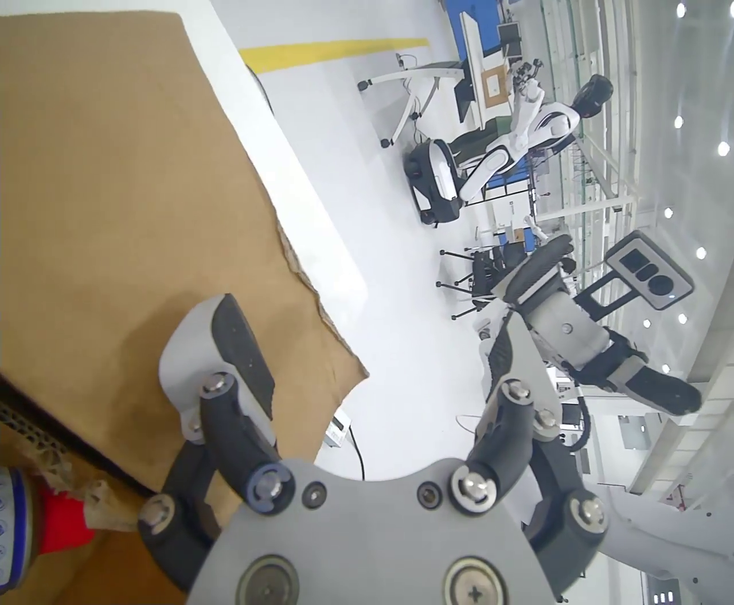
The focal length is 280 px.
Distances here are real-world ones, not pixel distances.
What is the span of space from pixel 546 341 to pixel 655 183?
26.898 feet

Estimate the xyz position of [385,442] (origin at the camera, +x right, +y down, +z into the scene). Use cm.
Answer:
(7.6, 86.3, 167.9)

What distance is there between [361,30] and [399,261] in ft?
5.895

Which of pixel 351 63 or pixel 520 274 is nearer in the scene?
pixel 520 274

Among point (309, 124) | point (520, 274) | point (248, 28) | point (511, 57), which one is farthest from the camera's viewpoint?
point (511, 57)

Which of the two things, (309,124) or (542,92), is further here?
(542,92)

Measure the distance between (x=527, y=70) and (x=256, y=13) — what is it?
5.155 ft

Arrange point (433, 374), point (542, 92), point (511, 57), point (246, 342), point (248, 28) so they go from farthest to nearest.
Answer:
point (511, 57) > point (433, 374) > point (542, 92) > point (248, 28) > point (246, 342)

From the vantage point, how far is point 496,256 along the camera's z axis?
3.327 meters

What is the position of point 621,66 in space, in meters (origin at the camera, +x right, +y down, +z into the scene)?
(5.019, -4.790, 4.842)

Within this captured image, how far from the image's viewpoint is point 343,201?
1.591 meters

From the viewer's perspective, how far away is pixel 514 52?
307.4 cm

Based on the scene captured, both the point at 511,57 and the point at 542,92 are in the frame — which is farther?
the point at 511,57

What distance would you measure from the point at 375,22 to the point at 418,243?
191.8 cm

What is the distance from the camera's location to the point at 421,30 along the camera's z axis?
3207 millimetres

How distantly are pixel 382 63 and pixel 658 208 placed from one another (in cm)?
680.8

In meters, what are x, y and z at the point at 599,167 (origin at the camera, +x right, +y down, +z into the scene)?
(5.381, -3.250, 6.179)

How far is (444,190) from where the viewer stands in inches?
93.38

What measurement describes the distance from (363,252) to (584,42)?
7034 mm

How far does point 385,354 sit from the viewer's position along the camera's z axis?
1830 mm

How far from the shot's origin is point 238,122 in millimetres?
298

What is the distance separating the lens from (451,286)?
3.055m

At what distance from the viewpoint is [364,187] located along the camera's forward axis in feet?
5.952
